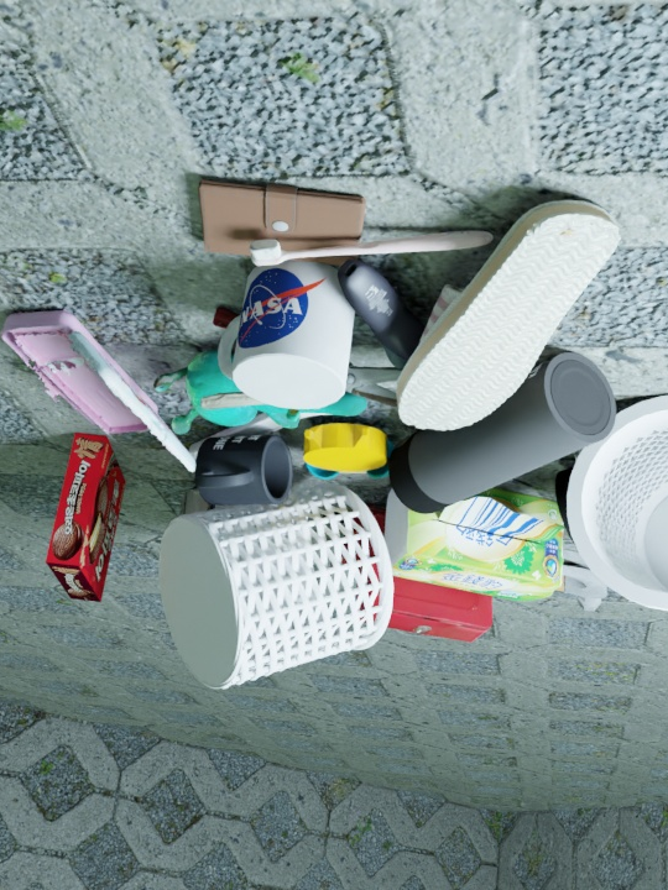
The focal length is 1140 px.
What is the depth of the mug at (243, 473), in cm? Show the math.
Edges: (194, 474), (293, 473)
Actual size across the view ≈ 10.1 cm
Size in the image = √((293 - 194)² + (474 - 473)²) = 99 px
Depth = focal length × actual size / size in the image = 1140 × 10.1 / 99 = 116.3 cm
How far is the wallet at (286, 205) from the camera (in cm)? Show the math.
Edges: (200, 213), (363, 229)
Actual size across the view ≈ 12.3 cm
Size in the image = √((363 - 200)² + (229 - 213)²) = 164 px
Depth = focal length × actual size / size in the image = 1140 × 12.3 / 164 = 85.5 cm
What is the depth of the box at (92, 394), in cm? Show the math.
Edges: (42, 311), (190, 472)
Actual size across the view ≈ 20.8 cm
Size in the image = √((190 - 42)² + (472 - 311)²) = 219 px
Depth = focal length × actual size / size in the image = 1140 × 20.8 / 219 = 108.3 cm
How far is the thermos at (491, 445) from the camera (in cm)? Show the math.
Edges: (393, 490), (608, 382)
Actual size across the view ≈ 22.6 cm
Size in the image = √((608 - 393)² + (490 - 382)²) = 241 px
Depth = focal length × actual size / size in the image = 1140 × 22.6 / 241 = 106.9 cm
